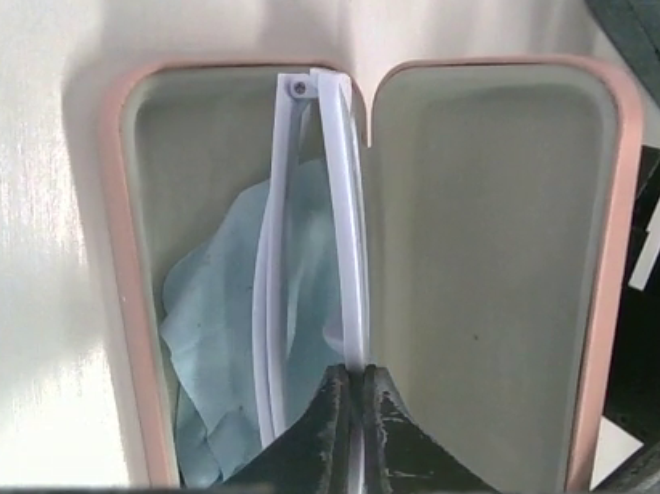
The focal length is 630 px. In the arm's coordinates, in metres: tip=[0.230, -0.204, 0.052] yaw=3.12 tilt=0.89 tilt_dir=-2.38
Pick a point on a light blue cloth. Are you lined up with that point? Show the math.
Light blue cloth: pixel (206, 292)
Spot straight below the gripper: (304, 355)
Offset right in the image ≈ -0.019 m
Offset up in the image ≈ 0.019 m
Image right, in the arm's axes = (cos(yaw), sin(yaw)) = (cos(3.12), sin(3.12)) = (-1.000, 0.022)
Image up, in the arm's axes = (-sin(yaw), cos(yaw)) = (-0.022, -1.000)
Move = offset right · image right + offset up · image up = -0.019 · (-1.000, 0.022) + 0.019 · (-0.022, -1.000) = (0.019, -0.019) m
New position = tip + move = (0.230, -0.204) + (0.019, -0.019) = (0.249, -0.223) m
Length of the move = √(0.019² + (-0.019)²) = 0.027 m
Lined up (within 0.02 m)? 0.027 ≥ 0.02, so no
